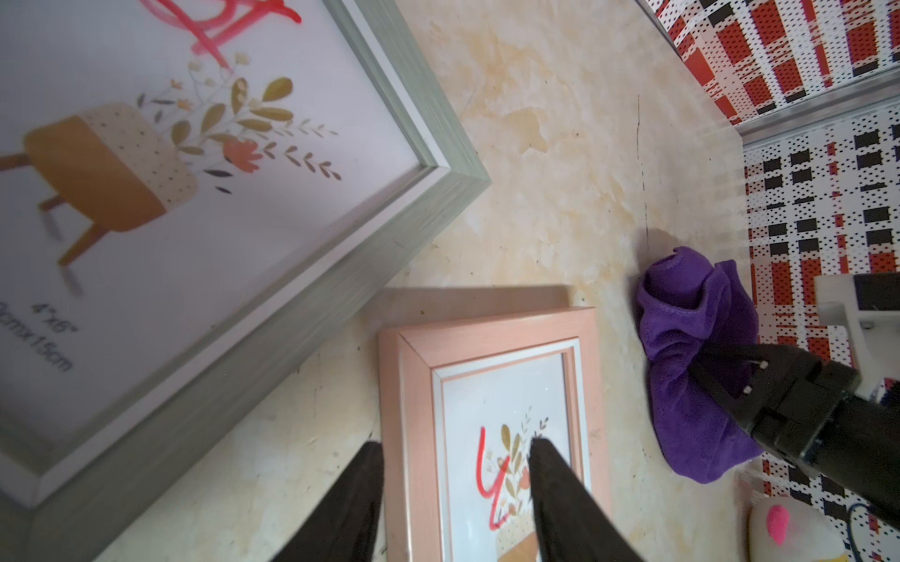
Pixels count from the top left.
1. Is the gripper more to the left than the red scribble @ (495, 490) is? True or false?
True
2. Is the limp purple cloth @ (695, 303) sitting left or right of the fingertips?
For the limp purple cloth @ (695, 303), it's right.
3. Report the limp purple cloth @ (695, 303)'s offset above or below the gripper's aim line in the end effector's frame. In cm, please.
Shift 4.7 centimeters down.
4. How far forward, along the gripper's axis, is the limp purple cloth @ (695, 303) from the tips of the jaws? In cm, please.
About 16.1 centimeters along the axis.
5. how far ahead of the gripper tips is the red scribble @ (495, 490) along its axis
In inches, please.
Approximately 1.5 inches.
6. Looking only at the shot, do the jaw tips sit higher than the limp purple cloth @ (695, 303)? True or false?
False.
